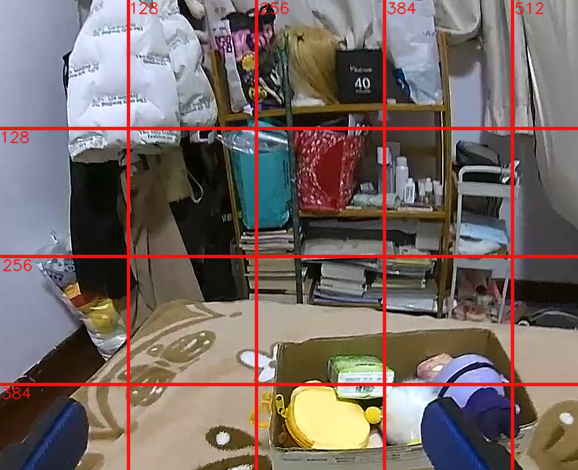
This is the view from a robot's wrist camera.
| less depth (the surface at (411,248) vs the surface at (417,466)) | the surface at (417,466) |
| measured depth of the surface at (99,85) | 85.8 cm |
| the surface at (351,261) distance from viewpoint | 129.5 cm |
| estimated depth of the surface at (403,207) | 120.4 cm |
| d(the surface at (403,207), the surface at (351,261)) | 25.0 cm |
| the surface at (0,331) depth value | 98.3 cm |
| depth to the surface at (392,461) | 27.9 cm |
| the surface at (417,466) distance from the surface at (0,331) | 124.1 cm |
